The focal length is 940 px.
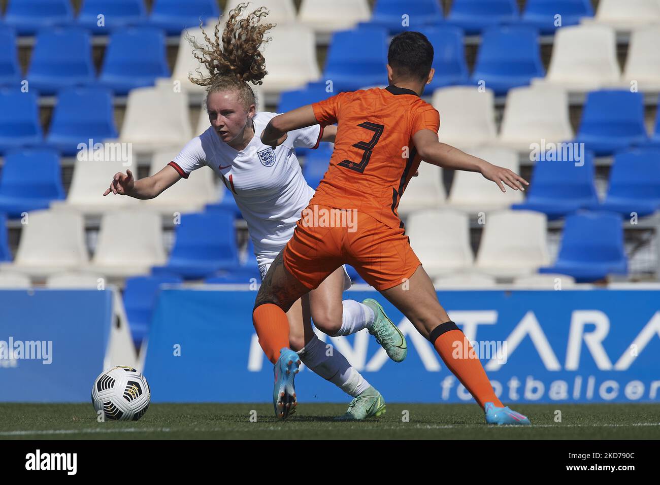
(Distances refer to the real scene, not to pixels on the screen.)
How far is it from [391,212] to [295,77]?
779 centimetres

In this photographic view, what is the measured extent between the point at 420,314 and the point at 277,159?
136cm

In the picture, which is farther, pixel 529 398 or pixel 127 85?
pixel 127 85

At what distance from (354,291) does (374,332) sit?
2137 mm

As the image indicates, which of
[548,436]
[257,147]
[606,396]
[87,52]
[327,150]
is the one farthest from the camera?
[87,52]

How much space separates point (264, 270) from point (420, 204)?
5.10 m

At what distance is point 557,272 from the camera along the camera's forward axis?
941 centimetres

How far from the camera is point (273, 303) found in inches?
188

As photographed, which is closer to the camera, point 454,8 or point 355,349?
point 355,349

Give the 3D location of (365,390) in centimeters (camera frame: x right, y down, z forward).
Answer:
(21, 88, 561)

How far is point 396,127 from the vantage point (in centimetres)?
436

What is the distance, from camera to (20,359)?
25.6 ft

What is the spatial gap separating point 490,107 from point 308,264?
7.17 metres

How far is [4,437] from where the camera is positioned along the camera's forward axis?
418cm

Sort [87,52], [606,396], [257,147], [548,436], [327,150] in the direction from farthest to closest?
[87,52], [327,150], [606,396], [257,147], [548,436]

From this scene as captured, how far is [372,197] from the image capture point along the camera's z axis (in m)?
4.37

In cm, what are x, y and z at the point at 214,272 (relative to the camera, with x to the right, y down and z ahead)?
(-120, 31, 984)

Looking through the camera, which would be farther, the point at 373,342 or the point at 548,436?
the point at 373,342

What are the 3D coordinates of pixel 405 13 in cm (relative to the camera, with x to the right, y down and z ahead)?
(99, -299, 1236)

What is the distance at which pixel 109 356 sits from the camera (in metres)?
7.77

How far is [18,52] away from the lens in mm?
13227

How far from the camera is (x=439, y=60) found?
458 inches

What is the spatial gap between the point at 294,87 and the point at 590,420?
7.36 metres
